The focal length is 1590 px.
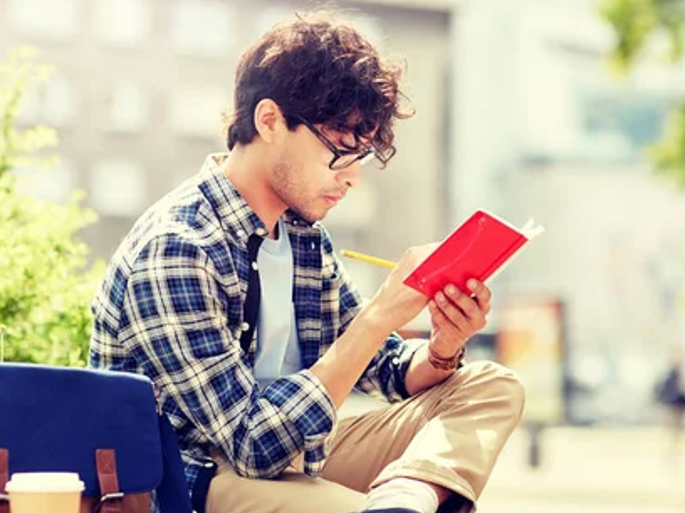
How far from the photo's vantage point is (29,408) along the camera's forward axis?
282 cm

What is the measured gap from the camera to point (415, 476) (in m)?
3.11

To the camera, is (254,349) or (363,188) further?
(363,188)

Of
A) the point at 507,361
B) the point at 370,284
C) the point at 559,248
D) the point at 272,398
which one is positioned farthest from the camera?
the point at 559,248

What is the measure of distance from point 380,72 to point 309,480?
88 centimetres

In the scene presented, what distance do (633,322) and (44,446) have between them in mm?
64354

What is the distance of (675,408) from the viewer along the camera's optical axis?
25.5 m

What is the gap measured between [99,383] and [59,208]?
2.30 meters

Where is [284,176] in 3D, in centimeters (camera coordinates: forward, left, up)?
(343, 13, 17)

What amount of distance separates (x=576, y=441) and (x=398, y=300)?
3562 centimetres

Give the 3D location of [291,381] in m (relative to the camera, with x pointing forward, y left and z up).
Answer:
(3.12, 0.10, -0.25)

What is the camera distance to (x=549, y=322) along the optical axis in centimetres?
2121

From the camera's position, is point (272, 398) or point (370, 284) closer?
point (272, 398)

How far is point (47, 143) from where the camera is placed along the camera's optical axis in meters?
4.86

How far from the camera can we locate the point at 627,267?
66159mm

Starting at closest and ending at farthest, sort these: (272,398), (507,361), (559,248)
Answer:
(272,398)
(507,361)
(559,248)

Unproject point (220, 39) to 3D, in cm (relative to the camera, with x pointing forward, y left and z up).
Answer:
(5412, 414, 739)

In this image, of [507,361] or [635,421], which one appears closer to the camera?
[507,361]

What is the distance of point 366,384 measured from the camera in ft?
12.7

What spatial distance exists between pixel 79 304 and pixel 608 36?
43.9 feet

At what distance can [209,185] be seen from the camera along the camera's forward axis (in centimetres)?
339

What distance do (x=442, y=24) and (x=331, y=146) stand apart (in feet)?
175

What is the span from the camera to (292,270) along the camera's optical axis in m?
3.56
